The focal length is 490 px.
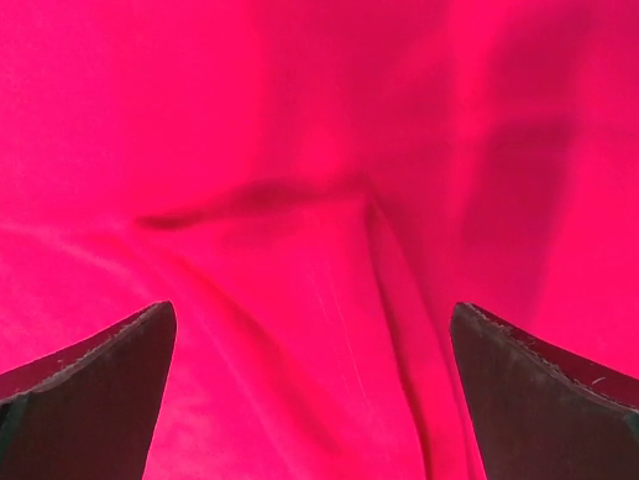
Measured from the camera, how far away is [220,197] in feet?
0.615

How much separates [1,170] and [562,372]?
23.4 cm

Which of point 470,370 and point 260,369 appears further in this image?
point 260,369

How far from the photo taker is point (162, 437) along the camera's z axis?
0.780 ft

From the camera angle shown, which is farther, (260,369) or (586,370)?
(260,369)

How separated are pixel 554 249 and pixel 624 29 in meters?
0.066

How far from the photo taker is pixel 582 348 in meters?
0.165

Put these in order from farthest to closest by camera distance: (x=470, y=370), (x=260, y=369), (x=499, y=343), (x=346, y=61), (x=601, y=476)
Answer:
1. (x=260, y=369)
2. (x=346, y=61)
3. (x=470, y=370)
4. (x=499, y=343)
5. (x=601, y=476)

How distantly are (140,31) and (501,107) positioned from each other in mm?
129

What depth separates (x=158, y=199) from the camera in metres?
0.196

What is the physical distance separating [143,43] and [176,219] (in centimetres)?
6.6

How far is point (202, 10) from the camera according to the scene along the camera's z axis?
0.168 m

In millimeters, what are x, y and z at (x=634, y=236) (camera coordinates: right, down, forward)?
(99, -1, 151)

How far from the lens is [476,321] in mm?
130

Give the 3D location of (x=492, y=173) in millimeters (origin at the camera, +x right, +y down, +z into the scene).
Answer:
(56, -21, 157)

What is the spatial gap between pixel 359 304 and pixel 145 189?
0.098m

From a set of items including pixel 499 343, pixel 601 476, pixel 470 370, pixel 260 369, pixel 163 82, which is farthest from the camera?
pixel 260 369

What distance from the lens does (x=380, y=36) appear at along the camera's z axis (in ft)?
0.507

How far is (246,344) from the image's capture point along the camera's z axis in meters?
0.204

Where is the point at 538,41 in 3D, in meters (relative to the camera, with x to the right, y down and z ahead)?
(0.064, -0.058, 0.143)

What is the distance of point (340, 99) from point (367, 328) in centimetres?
8.5

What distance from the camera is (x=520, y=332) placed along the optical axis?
0.115 metres

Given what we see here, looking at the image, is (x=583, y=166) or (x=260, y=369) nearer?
(x=583, y=166)
